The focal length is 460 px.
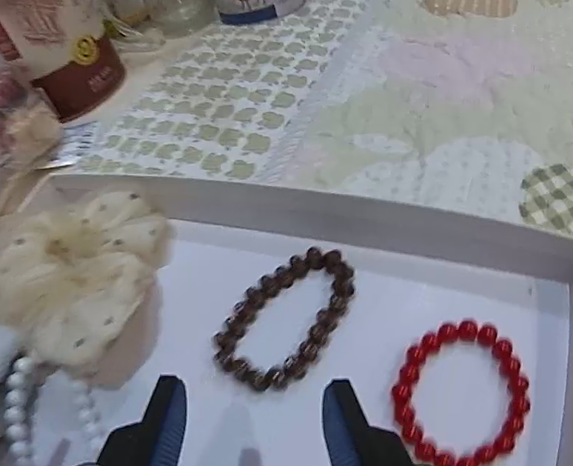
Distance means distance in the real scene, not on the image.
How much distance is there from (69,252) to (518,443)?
0.242 m

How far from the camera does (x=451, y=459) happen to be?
15.3 centimetres

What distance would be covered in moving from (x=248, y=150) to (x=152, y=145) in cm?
8.6

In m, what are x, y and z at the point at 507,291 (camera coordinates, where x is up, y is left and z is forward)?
(-0.026, -0.108, 0.202)

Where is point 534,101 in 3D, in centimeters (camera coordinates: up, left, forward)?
(10.0, -18.3, 28.9)

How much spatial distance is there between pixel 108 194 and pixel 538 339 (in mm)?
251

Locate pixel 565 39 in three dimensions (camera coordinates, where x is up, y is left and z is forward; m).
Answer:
(0.186, -0.263, 0.339)

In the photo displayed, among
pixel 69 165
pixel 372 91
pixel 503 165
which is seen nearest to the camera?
pixel 503 165

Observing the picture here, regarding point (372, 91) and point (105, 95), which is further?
point (105, 95)

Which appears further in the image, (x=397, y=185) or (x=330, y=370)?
(x=397, y=185)

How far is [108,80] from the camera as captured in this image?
0.413 metres

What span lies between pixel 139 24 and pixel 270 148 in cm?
32.5

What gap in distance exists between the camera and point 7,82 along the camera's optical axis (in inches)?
12.67

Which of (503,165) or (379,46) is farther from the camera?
(379,46)

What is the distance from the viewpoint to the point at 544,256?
0.631 ft

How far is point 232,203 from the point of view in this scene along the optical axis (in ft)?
0.814

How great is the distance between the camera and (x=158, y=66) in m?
0.431

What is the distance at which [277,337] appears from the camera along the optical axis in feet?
0.693

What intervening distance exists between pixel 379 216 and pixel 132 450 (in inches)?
6.53

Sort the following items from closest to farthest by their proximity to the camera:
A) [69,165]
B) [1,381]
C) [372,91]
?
1. [1,381]
2. [372,91]
3. [69,165]

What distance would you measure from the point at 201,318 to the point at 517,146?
22.2 cm

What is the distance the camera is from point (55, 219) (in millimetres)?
247

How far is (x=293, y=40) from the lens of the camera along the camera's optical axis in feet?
1.319
